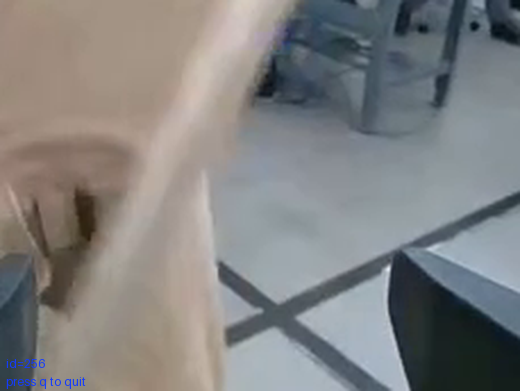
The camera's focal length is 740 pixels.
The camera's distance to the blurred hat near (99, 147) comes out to 22 cm.
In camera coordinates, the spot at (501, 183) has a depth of 334 cm.
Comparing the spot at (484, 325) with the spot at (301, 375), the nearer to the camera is the spot at (484, 325).
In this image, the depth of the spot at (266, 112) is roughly 385 cm.
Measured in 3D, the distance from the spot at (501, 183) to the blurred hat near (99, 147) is 330 cm.
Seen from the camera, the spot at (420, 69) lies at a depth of 402 cm.
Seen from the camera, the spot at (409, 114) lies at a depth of 396 cm.
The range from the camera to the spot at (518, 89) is 432 cm.
